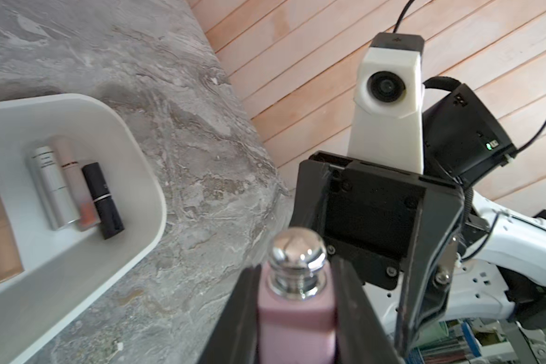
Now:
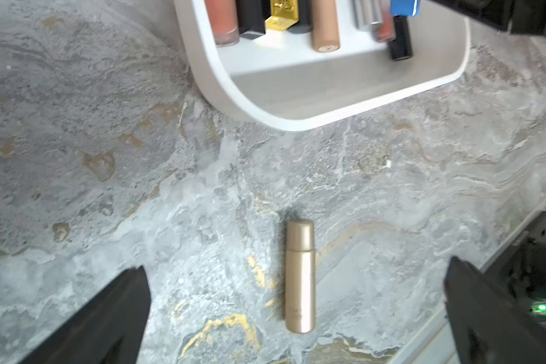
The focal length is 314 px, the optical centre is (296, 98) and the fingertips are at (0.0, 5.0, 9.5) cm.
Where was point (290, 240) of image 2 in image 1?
out of view
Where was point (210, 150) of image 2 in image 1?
out of view
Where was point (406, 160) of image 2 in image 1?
[141, 329]
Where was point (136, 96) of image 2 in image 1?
out of view
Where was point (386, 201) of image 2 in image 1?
out of view
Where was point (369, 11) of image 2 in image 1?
[65, 211]
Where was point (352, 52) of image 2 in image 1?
[49, 259]
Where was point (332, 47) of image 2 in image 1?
[13, 274]
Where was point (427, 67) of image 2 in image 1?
[142, 231]
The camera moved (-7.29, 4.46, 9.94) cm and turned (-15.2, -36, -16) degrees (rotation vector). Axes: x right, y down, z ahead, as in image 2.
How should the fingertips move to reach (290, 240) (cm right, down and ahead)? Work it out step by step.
Match in image 1: out of view, so can't triangulate
Estimated depth ~ 21.2 cm
Right of the camera ~ -0.4 cm
Down from the camera ~ 8.9 cm
From the fingertips = (right, down, depth) - fingertips = (-0.4, 8.9, 21.2) - (0.0, 5.0, 9.5) = (-0.4, 3.9, 11.7) cm
Is that point where the fingertips would close? no
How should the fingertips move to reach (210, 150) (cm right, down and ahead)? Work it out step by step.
Match in image 1: out of view, so can't triangulate
Estimated depth ~ 20.1 cm
Right of the camera ~ -5.4 cm
Down from the camera ~ 3.1 cm
From the fingertips = (right, down, depth) - fingertips = (-5.4, 3.1, 20.1) - (0.0, 5.0, 9.5) = (-5.4, -1.9, 10.6) cm
Is that point where the fingertips would close? no
